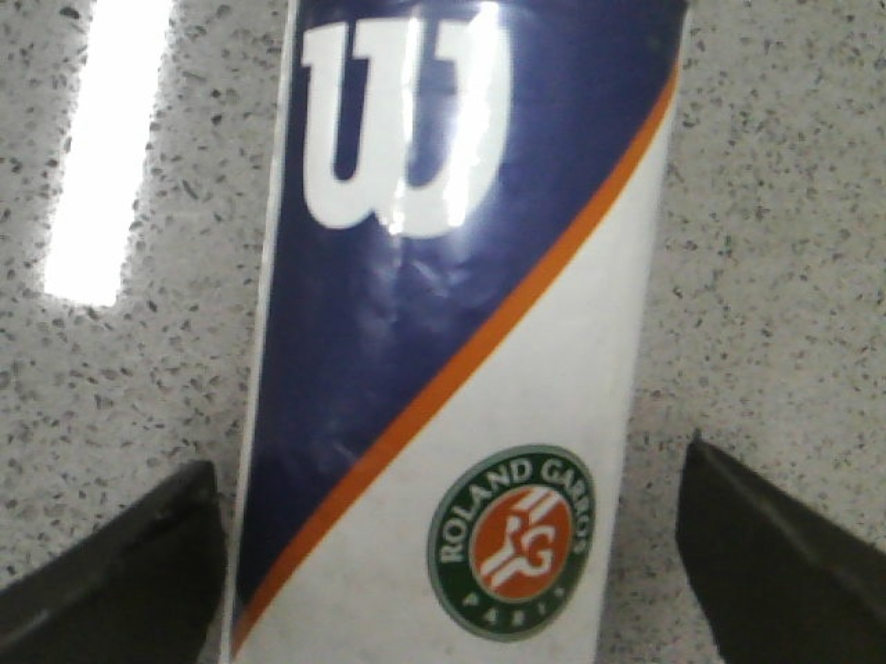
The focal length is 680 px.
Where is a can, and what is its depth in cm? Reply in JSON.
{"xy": [472, 145], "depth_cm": 8.3}
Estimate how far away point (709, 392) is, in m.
0.194
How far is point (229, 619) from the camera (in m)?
0.102
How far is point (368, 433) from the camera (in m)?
0.087
